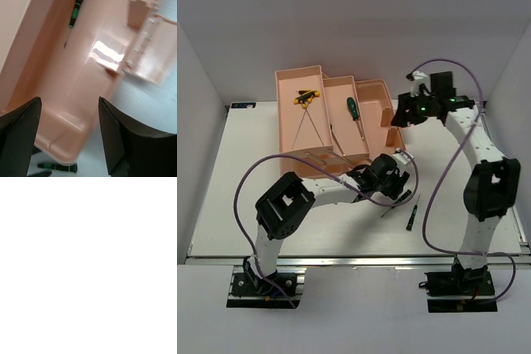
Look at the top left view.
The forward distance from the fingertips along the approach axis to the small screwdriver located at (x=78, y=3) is 11 inches.
